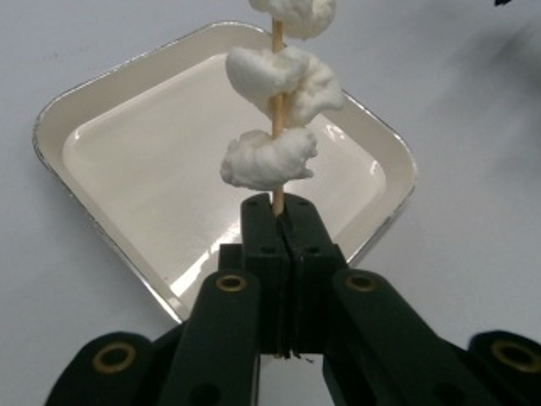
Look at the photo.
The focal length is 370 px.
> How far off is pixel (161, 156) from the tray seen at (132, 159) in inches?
0.6 inches
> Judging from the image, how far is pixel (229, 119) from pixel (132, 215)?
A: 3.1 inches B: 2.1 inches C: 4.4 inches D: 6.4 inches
A
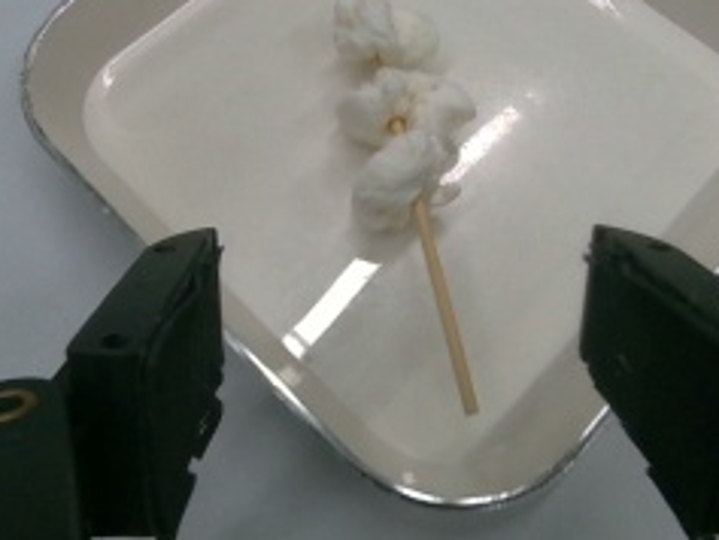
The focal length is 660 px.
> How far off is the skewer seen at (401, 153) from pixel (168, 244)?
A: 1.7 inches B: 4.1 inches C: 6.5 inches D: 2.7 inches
D
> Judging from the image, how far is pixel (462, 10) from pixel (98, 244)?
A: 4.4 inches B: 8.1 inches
A
